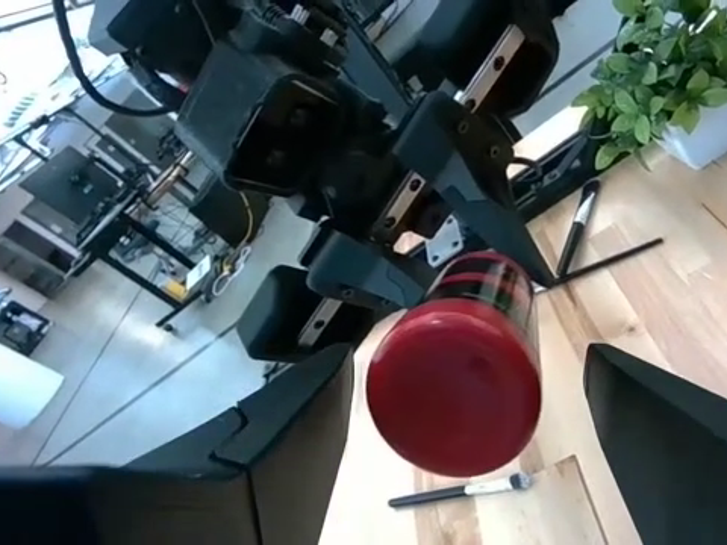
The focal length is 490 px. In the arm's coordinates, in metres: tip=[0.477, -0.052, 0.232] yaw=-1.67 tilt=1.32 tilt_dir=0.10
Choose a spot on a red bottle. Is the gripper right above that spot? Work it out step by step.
Red bottle: pixel (455, 368)
Spot straight below the gripper: (472, 362)
Offset right in the picture ≈ 0.005 m (measured parallel to the ground, though from here the point appears left of the landing spot)
Offset up in the picture ≈ -0.015 m
Picture right, in the arm's axes = (cos(yaw), sin(yaw)) = (cos(-1.67), sin(-1.67)) = (-0.099, -0.995)
Picture up, in the arm's axes = (-sin(yaw), cos(yaw)) = (0.995, -0.099)
Move = offset right * picture right + offset up * picture up = 0.005 * (-0.099, -0.995) + (-0.015) * (0.995, -0.099) = (-0.015, -0.003) m
New position = tip + move = (0.477, -0.052) + (-0.015, -0.003) = (0.462, -0.055) m
Length of the move = sqrt((-0.015)^2 + (-0.003)^2) = 0.015 m
Lined up (within 0.02 m)? 0.015 < 0.02, so yes
